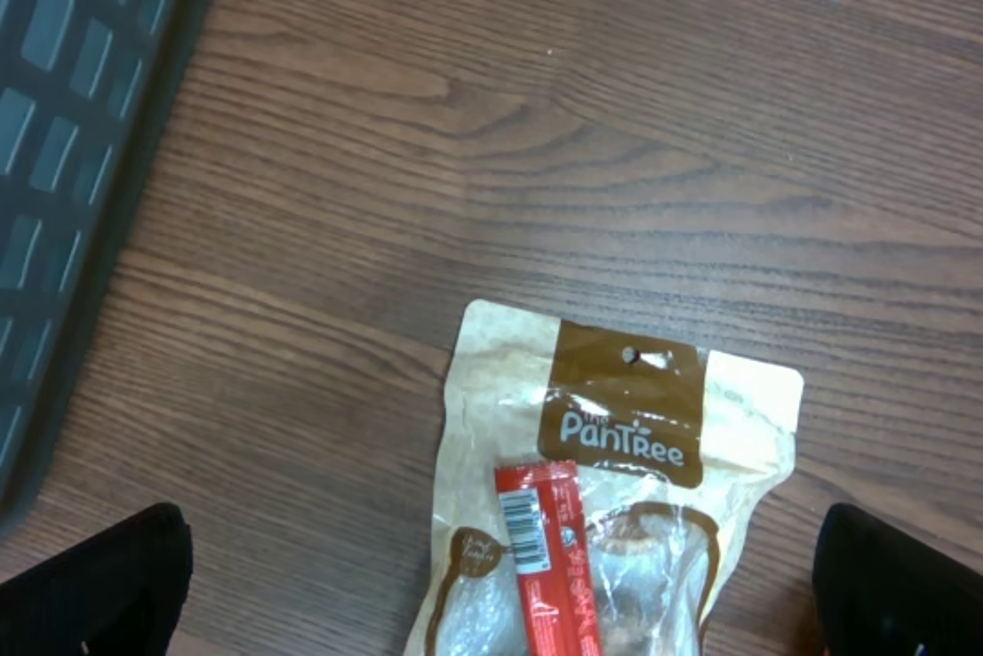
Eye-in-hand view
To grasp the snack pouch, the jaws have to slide right.
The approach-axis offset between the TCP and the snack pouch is 5.6 in.
